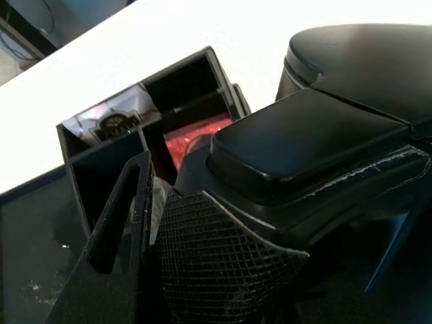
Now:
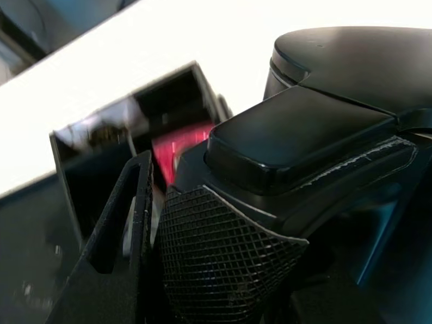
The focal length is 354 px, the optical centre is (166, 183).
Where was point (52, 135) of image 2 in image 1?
[59, 125]
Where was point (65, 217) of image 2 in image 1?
[73, 212]
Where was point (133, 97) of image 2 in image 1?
[143, 86]
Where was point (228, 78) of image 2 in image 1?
[244, 66]
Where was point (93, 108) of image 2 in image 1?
[102, 98]
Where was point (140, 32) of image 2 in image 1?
[151, 20]
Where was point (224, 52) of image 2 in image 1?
[239, 39]
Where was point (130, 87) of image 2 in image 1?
[141, 77]
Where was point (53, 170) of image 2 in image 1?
[61, 163]
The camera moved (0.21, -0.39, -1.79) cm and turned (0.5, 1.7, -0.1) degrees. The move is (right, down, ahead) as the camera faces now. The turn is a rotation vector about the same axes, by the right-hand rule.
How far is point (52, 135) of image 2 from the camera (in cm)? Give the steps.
Same point in image 1: (59, 125)
Lens distortion: small
Without the rotation = (59, 125) rotated by (-0.5, -1.7, 0.1) degrees = (48, 127)
Parallax in y = 127 − 135 = -8 px, too small to triangulate
Depth by eye ≈ 36.2 cm
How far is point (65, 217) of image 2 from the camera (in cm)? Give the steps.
Same point in image 1: (73, 212)
Lens distortion: small
Without the rotation = (73, 212) rotated by (-0.5, -1.7, 0.1) degrees = (62, 215)
Parallax in x = 62 − 65 = -3 px, too small to triangulate
Depth by eye ≈ 44.0 cm
